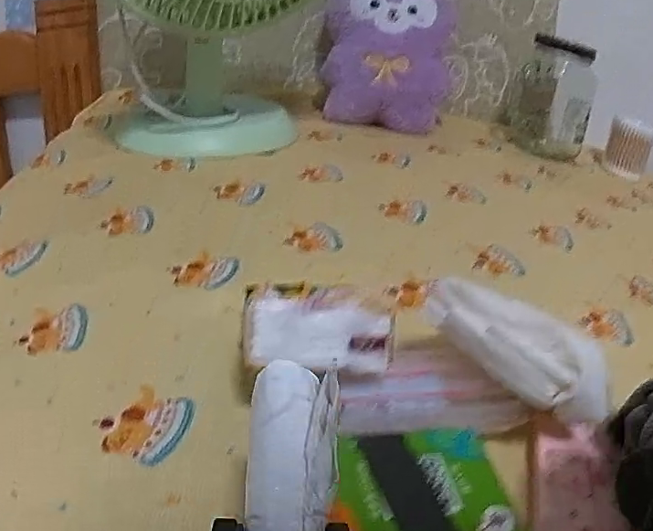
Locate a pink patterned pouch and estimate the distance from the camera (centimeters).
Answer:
(579, 530), 16.8 centimeters

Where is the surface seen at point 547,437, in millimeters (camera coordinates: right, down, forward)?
(90, 64, 206)

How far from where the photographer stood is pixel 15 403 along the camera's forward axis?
7.92 inches

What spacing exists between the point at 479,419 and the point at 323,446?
0.10 m

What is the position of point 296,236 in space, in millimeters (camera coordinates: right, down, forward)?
(-18, -18, 350)

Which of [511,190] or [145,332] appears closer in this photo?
[145,332]

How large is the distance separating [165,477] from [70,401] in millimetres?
58

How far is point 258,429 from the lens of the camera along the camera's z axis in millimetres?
123

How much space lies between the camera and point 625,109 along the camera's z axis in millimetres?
690

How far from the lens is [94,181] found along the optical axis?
0.41m

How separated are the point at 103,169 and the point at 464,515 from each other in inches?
15.27

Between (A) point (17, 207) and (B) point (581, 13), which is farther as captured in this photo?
(B) point (581, 13)

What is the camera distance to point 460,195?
0.45m

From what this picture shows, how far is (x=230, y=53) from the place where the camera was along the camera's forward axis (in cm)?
65.4

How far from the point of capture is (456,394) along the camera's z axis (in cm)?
20.7

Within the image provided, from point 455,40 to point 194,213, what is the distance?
1.490 ft

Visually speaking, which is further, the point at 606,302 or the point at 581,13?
the point at 581,13

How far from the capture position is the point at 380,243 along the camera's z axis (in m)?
0.35
